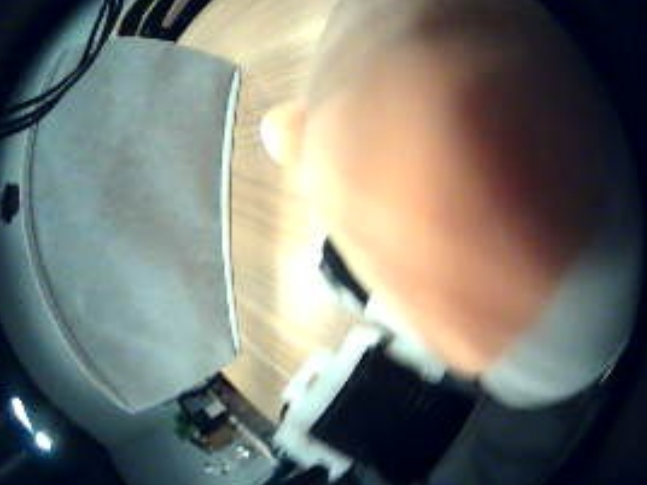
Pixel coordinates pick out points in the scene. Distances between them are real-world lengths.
Can you estimate how far pixel x=293, y=220 is from pixel x=266, y=189? Round it.
1 in
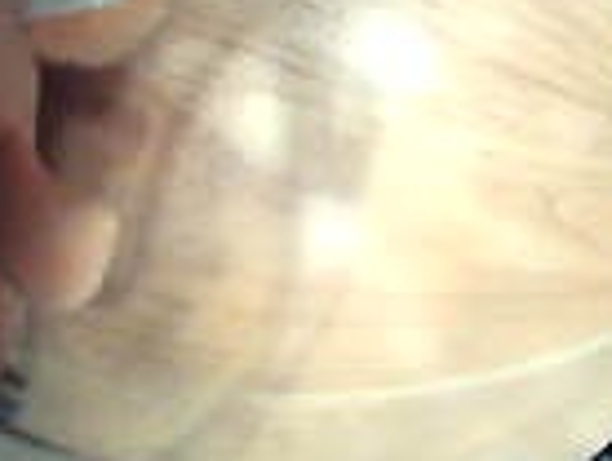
Can you estimate how far pixel x=388, y=272 is from pixel x=609, y=15?
Options: 4 in | 2 in
4 in
